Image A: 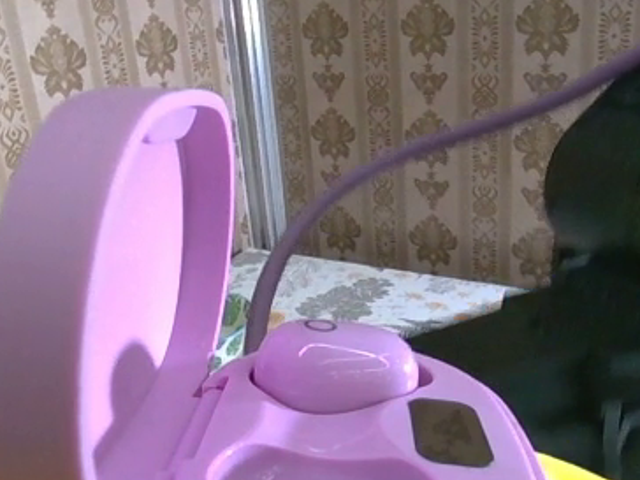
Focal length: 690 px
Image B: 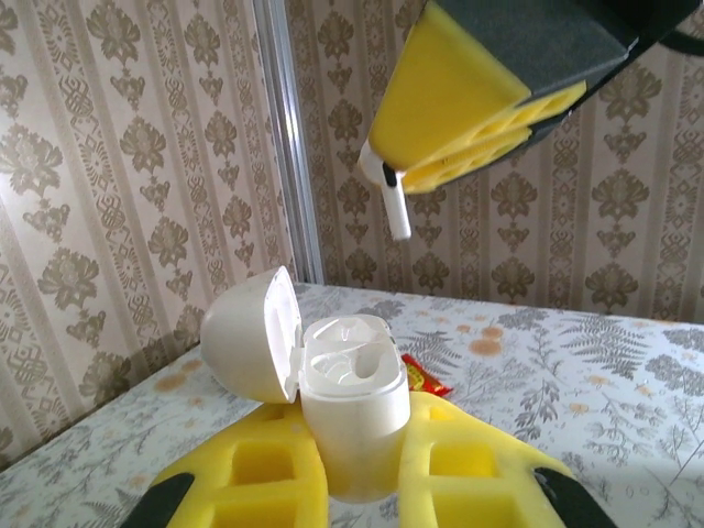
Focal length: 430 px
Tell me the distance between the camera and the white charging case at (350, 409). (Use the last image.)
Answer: Around 2.8 inches.
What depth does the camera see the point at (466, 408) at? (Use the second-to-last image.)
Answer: The camera is 3.2 inches from the point at (466, 408).
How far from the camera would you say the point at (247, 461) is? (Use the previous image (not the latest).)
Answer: The camera is 2.7 inches from the point at (247, 461).
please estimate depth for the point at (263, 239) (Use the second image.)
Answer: About 30.9 inches from the camera.
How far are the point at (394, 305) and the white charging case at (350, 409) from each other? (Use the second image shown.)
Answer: Approximately 25.0 inches.
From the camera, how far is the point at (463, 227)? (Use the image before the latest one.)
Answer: About 34.2 inches from the camera.
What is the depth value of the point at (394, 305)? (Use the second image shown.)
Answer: 27.6 inches from the camera.
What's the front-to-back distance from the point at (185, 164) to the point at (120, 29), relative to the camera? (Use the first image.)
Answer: Around 27.0 inches deeper.
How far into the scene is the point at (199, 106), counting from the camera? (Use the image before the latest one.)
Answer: Around 3.0 inches.
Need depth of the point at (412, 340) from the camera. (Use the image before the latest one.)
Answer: It's roughly 8.1 inches from the lens.
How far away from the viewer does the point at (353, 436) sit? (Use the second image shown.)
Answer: 2.8 inches or so.
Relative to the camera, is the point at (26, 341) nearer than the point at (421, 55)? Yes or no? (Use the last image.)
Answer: No
